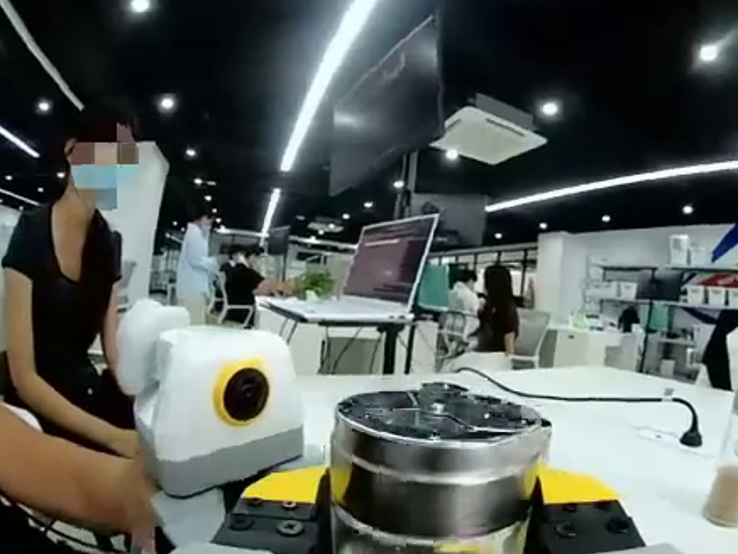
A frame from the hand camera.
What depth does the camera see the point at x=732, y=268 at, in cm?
Approx. 286 cm
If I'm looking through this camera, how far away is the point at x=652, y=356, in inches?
Approx. 142 in
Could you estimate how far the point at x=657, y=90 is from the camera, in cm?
Approx. 202 cm
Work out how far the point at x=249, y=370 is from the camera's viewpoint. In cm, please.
Approx. 13 cm
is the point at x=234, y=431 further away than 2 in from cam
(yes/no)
Yes
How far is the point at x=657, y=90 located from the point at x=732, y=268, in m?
Approx. 2.88 m
